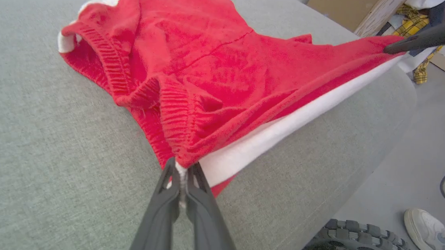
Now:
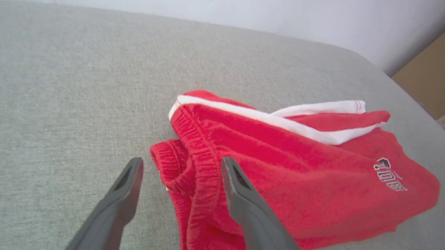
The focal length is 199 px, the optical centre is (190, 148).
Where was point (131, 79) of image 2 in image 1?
out of view
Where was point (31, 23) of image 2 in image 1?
out of view
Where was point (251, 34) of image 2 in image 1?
out of view
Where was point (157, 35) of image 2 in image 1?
[28, 7]
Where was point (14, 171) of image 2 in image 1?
out of view
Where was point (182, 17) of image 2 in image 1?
out of view
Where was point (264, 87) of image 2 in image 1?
hidden
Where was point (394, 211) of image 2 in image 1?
hidden
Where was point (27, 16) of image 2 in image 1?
out of view
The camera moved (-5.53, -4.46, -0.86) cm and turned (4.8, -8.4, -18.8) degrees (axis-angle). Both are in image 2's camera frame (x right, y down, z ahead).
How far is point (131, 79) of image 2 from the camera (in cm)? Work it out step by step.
Match in image 1: out of view, so can't triangulate
Depth ≈ 21.9 cm
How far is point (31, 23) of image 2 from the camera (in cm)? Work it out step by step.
Match in image 1: out of view, so can't triangulate
Depth ≈ 24.9 cm
